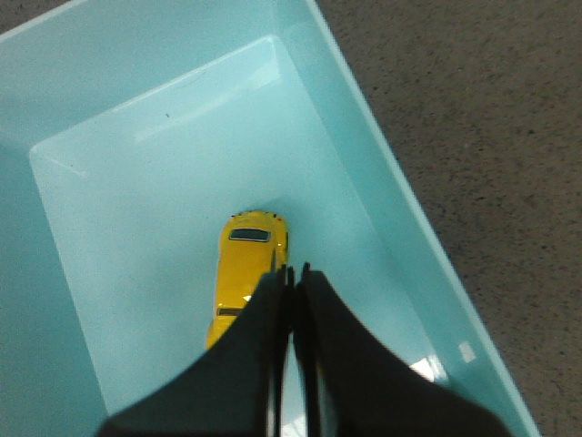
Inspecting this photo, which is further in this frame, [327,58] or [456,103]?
[456,103]

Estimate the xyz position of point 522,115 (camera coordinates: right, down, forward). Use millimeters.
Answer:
(167, -60, 325)

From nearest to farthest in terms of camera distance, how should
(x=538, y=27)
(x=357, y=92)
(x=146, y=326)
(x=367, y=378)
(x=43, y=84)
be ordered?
(x=367, y=378) < (x=357, y=92) < (x=43, y=84) < (x=146, y=326) < (x=538, y=27)

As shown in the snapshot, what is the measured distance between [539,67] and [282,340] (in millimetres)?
321

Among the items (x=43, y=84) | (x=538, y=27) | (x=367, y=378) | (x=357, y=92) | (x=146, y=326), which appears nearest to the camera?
(x=367, y=378)

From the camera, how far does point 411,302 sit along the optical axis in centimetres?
30.1

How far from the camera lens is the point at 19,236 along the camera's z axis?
300 mm

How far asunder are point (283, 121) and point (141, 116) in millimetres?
113

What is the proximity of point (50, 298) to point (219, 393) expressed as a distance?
0.930 feet

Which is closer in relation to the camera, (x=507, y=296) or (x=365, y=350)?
(x=365, y=350)

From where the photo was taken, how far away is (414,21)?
1.148ft

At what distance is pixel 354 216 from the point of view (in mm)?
318

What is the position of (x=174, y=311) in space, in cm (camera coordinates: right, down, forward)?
(-8.3, 8.0, 31.7)

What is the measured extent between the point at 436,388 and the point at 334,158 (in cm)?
26.7

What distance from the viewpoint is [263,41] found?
13.89 inches

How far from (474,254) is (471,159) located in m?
0.068

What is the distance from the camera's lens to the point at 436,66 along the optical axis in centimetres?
34.0

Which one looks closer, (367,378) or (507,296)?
(367,378)

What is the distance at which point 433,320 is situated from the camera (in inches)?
10.56

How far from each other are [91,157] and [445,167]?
26.8 cm

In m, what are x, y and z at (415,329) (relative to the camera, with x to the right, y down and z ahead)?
(0.082, 0.087, 0.298)

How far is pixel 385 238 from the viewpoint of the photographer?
0.995ft

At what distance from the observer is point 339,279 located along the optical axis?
30.9 centimetres
